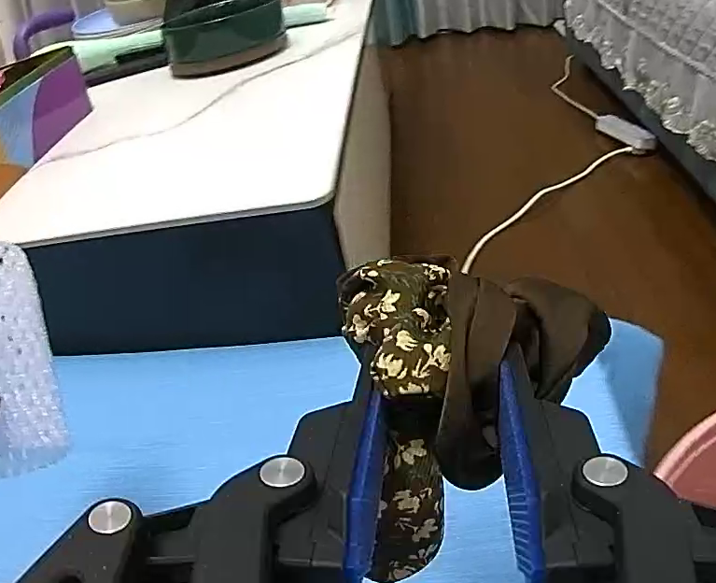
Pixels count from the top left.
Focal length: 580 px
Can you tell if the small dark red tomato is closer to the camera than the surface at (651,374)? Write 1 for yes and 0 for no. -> Not in this picture
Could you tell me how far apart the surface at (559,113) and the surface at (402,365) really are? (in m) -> 1.347 metres
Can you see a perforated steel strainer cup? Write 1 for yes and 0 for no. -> 0
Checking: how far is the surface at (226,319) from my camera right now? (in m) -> 0.362 metres
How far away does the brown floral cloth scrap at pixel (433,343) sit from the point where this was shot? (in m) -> 0.111 metres
